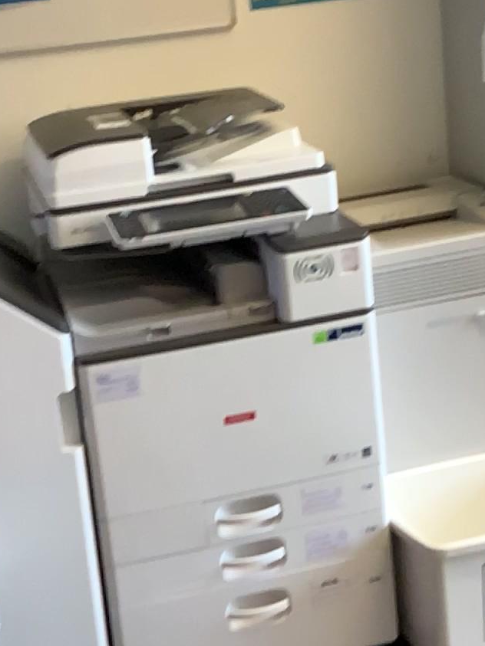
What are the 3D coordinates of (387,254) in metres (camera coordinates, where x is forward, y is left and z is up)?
(2.49, -0.29, 0.14)

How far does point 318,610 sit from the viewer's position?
100 inches

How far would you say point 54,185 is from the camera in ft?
7.64

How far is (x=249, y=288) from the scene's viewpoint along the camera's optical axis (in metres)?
2.36

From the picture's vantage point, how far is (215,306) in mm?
2377

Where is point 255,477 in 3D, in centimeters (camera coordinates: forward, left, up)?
(241, -2, -30)

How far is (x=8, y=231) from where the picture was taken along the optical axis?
8.90 ft

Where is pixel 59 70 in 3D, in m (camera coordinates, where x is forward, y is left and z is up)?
(2.75, 0.42, 0.58)

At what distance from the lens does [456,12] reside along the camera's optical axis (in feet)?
9.22

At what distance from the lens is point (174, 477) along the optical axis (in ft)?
7.74

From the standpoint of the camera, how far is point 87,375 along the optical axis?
225 centimetres

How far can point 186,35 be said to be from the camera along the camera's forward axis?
2801 millimetres
